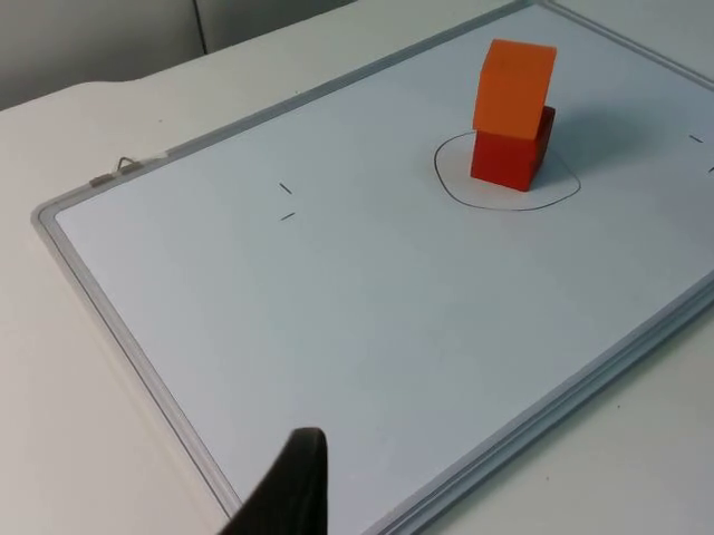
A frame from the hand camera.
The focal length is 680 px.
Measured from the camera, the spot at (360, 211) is 0.56 m away.
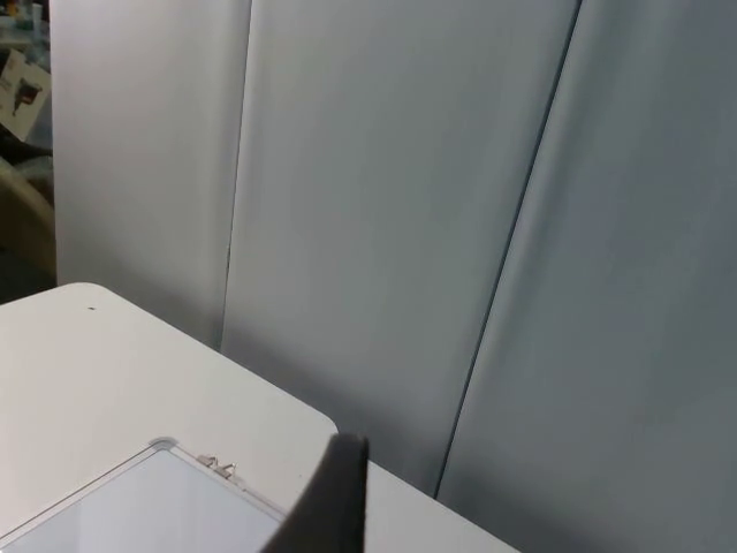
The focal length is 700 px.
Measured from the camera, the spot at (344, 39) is 0.75 m away.
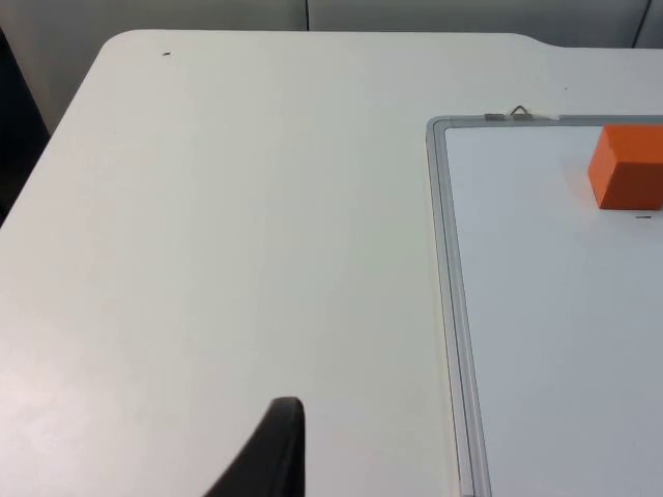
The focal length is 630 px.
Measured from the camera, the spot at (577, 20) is 0.77 m away.
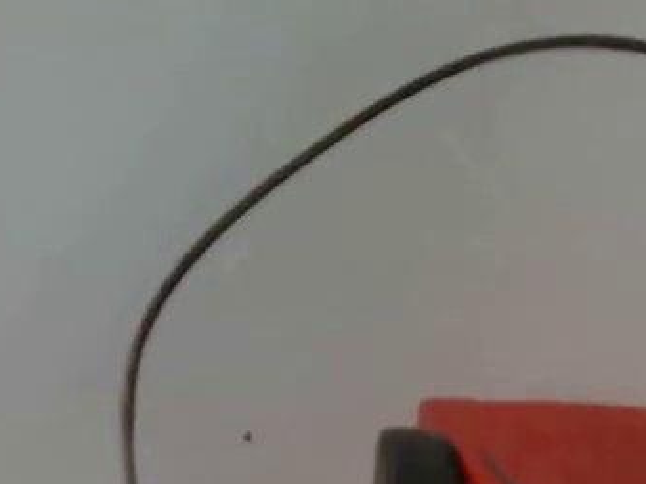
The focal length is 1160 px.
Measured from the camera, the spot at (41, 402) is 0.14 m away.
